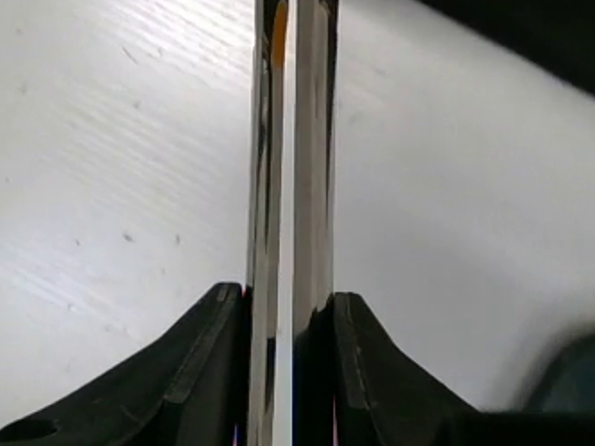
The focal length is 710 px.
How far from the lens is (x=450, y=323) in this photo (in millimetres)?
373

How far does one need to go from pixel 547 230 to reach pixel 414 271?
72 millimetres

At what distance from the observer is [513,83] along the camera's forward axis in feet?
1.146

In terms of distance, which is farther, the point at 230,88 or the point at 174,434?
the point at 230,88

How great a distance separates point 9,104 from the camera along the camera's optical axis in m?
0.357

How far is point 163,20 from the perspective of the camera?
347 millimetres

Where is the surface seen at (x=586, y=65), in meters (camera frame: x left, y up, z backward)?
(-0.141, 0.077, -0.338)

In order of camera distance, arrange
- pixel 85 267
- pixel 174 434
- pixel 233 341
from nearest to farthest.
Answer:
pixel 174 434
pixel 233 341
pixel 85 267

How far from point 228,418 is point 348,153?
24.2 centimetres

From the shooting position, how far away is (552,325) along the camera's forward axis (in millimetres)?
372

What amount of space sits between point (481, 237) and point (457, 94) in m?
0.075

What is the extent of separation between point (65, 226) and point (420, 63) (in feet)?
0.655

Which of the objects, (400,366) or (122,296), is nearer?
(400,366)

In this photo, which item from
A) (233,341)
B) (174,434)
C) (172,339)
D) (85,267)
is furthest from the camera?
(85,267)

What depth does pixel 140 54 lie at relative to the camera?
13.81 inches

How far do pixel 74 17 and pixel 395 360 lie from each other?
0.990 ft

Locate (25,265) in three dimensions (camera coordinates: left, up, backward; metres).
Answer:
(0.143, -0.023, -0.373)

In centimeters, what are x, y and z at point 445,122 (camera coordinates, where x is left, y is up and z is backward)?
(-7.5, 5.1, -35.4)

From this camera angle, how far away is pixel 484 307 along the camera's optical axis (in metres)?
0.371

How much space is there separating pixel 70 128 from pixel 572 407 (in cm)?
30.4

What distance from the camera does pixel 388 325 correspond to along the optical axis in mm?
374

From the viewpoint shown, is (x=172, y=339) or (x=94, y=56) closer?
(x=172, y=339)

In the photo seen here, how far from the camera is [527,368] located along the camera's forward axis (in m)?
0.377
